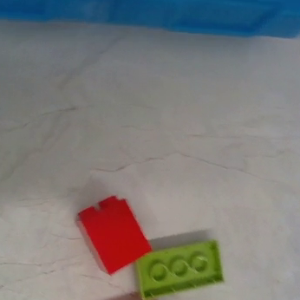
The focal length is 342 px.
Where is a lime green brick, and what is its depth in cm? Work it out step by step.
Location: (180, 267)
Endpoints: (137, 278), (220, 258)
Apparent size = √((220 − 137)² + (278 − 258)²) = 85 px
Real size ≈ 6.4 cm
Depth = focal length × real size ÷ apparent size = 342 × 6.4 ÷ 85 = 25.8 cm
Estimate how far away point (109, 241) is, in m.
0.211
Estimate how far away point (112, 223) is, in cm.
21.2
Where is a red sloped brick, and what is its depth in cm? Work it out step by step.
Location: (114, 235)
Endpoints: (92, 245), (136, 221)
Apparent size = √((136 − 92)² + (245 − 221)²) = 50 px
Real size ≈ 3.1 cm
Depth = focal length × real size ÷ apparent size = 342 × 3.1 ÷ 50 = 21.2 cm
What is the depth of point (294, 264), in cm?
28.1
